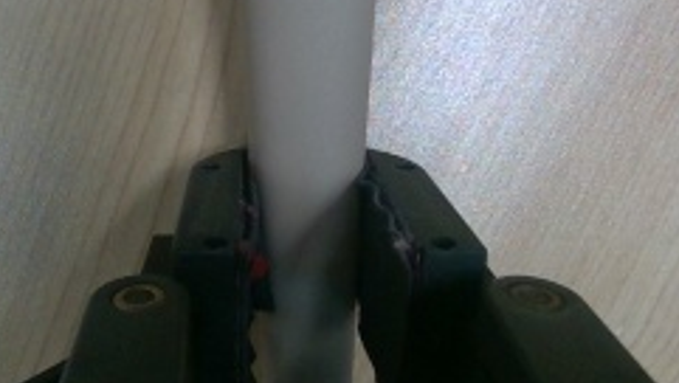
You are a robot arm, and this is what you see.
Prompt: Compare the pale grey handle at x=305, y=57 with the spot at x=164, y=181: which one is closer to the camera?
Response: That would be the pale grey handle at x=305, y=57.

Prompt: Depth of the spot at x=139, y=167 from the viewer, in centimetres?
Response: Roughly 10.2 centimetres from the viewpoint.

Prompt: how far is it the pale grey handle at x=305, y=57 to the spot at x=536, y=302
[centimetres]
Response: I get 3.9 centimetres.

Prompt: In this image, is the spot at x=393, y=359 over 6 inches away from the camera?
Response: No

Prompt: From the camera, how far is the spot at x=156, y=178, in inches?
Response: Roughly 4.0 inches from the viewpoint.

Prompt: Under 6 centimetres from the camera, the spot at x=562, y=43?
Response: No

